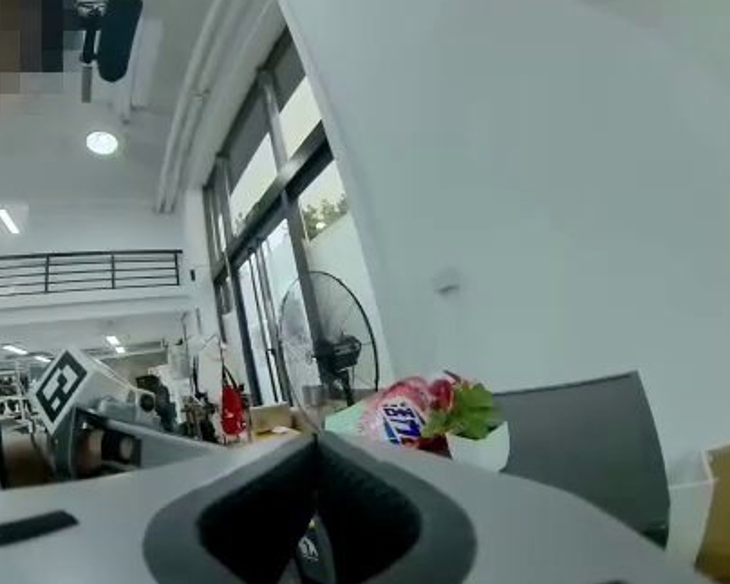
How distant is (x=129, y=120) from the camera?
2.755m

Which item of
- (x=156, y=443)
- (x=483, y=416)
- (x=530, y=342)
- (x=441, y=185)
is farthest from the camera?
(x=441, y=185)

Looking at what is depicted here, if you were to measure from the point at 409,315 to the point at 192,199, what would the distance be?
4.693m

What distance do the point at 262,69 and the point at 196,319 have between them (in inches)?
150.97

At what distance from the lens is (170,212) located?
4.298m

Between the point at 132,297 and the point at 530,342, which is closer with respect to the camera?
the point at 530,342

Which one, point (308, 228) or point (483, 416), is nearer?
point (483, 416)

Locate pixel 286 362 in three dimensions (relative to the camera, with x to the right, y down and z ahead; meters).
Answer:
(-0.749, 0.686, 2.506)

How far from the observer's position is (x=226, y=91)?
2754mm

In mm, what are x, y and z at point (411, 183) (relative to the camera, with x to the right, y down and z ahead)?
(215, -486, 1201)

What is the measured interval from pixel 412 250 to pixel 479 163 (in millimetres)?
447

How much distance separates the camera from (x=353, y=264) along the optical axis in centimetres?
195.0

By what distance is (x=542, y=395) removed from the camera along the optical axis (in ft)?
1.921

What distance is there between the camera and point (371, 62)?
1.267m

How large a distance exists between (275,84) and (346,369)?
10.672 feet

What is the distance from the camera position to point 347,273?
199.1 centimetres

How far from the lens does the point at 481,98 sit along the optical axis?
94.0 centimetres

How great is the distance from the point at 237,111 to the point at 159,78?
1208mm

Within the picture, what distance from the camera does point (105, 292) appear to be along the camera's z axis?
323.2 centimetres

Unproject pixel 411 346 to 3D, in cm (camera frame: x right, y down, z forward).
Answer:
(21.2, 24.4, 123.7)

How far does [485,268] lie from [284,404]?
4.689 ft

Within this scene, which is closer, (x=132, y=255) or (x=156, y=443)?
(x=156, y=443)

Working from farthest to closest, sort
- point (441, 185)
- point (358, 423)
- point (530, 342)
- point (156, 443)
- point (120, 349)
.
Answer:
point (120, 349) → point (441, 185) → point (530, 342) → point (358, 423) → point (156, 443)
